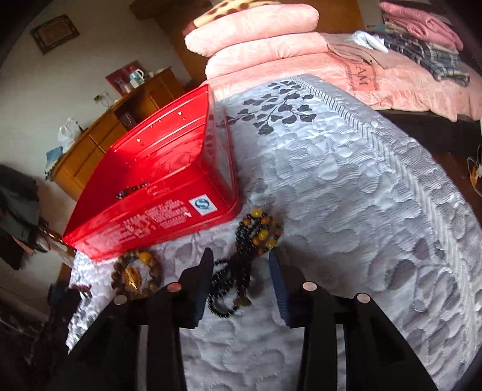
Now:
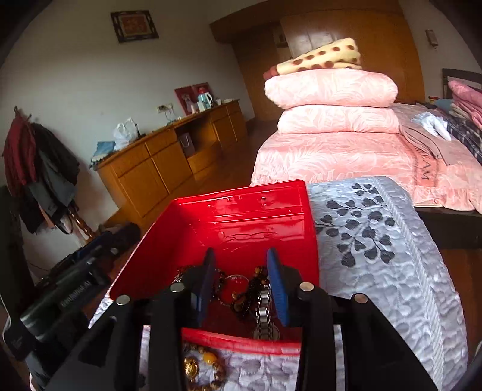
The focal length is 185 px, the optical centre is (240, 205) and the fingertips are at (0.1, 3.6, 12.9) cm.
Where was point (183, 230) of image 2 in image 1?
[123, 172]
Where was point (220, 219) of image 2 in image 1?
[152, 149]
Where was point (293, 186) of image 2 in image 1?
[202, 92]
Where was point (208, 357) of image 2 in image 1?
[143, 256]
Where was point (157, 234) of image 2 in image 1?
[98, 179]
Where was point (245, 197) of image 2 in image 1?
[164, 119]
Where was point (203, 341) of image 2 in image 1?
[141, 244]
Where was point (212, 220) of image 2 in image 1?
[145, 153]
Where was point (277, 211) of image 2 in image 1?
[197, 121]
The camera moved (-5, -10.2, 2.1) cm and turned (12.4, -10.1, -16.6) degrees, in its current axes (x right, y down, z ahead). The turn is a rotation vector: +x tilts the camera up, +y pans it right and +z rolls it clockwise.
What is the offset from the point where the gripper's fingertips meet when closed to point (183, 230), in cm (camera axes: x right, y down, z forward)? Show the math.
In image 1: (123, 172)
Lens distortion: too large to triangulate
Estimated depth ≈ 35.2 cm
Right of the camera ≈ -11.4 cm
Down from the camera ≈ 5.0 cm
From the fingertips = (right, down, depth) - fingertips = (-11.4, 5.0, 35.2) - (0.1, 3.6, 12.9) = (-11.5, 1.4, 22.3) cm
Would closing now pinch that exact spot? no
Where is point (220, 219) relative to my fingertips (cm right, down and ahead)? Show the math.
In image 1: (152, 149)
Lens distortion: too large to triangulate
Estimated depth ≈ 34.9 cm
Right of the camera ≈ -3.8 cm
Down from the camera ≈ 2.8 cm
From the fingertips = (right, down, depth) - fingertips = (-3.8, 2.8, 34.9) - (0.1, 3.6, 12.9) = (-3.9, -0.8, 22.0) cm
Would closing now pinch that exact spot? no
